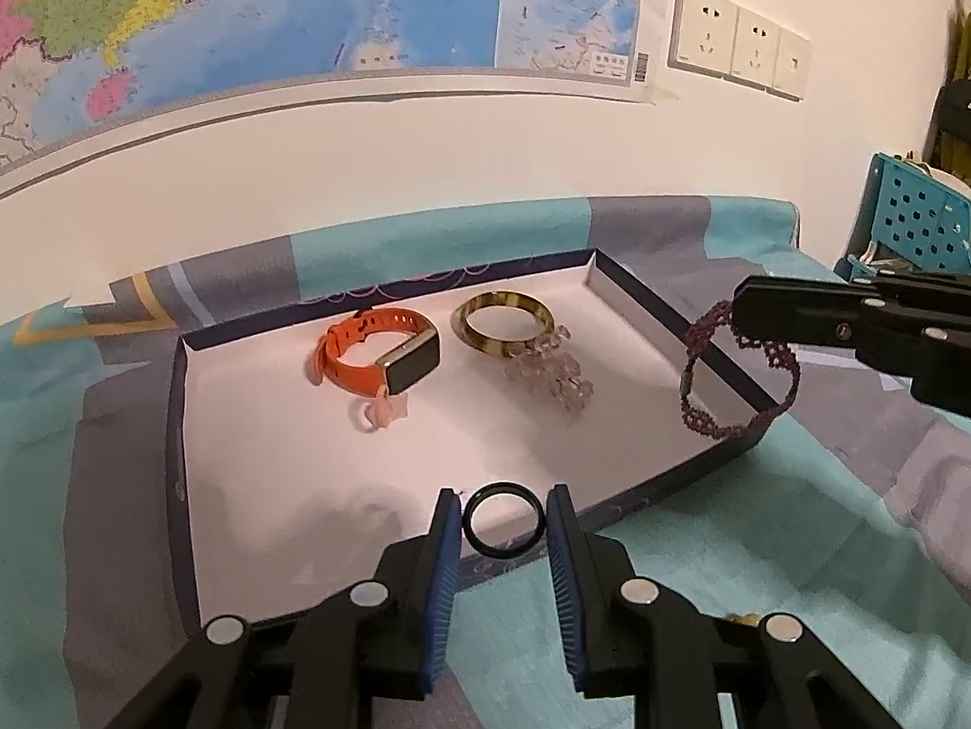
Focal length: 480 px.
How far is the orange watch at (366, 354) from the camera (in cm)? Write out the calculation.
Real size ≈ 7.2 cm
Opposite edges: (313, 361), (439, 345)
Size in pixels = √((439 − 313)² + (361 − 345)²) = 127 px
Distance = focal length × real size / size in pixels = 480 × 7.2 / 127 = 27.2 cm
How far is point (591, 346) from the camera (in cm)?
31.0
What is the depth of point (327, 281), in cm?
33.0
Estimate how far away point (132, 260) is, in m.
0.263
